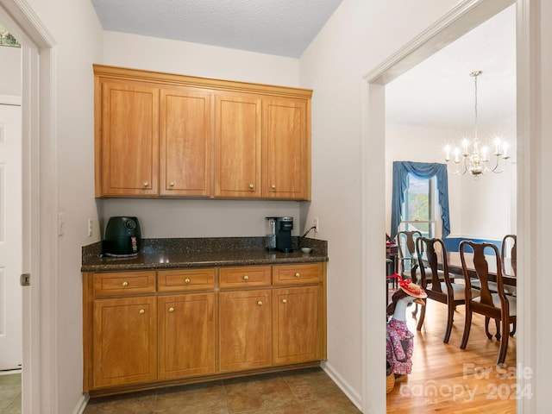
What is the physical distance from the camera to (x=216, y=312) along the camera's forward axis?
7.51 ft

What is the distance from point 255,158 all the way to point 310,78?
0.94 metres

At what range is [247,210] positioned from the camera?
9.92 ft

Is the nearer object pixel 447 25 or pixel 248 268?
pixel 447 25

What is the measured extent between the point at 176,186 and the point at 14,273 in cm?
140

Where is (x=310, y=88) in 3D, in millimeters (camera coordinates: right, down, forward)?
(319, -1110, 2883)

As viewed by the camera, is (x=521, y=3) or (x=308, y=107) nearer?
(x=521, y=3)

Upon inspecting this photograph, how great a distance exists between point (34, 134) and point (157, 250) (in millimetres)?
1423

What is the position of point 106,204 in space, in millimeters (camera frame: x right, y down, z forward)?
(-1459, -19, 2652)

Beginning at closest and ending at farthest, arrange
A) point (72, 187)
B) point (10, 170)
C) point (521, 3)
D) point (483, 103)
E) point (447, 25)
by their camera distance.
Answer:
1. point (521, 3)
2. point (447, 25)
3. point (72, 187)
4. point (10, 170)
5. point (483, 103)

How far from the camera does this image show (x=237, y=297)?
234 cm

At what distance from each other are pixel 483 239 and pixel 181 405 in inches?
223

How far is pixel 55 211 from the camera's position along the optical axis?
1635 millimetres

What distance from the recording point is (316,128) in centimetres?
274

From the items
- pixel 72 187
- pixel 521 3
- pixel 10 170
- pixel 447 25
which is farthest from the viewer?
pixel 10 170

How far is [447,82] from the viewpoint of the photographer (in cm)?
366

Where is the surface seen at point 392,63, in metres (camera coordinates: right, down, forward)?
(0.66, -0.82, 1.76)

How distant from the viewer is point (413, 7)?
5.17 feet

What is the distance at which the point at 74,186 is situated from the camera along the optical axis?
1.94m

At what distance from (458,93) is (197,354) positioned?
4.28 metres

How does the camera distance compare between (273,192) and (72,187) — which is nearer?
(72,187)

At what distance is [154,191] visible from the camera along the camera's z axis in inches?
98.1

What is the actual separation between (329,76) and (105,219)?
2.23 m
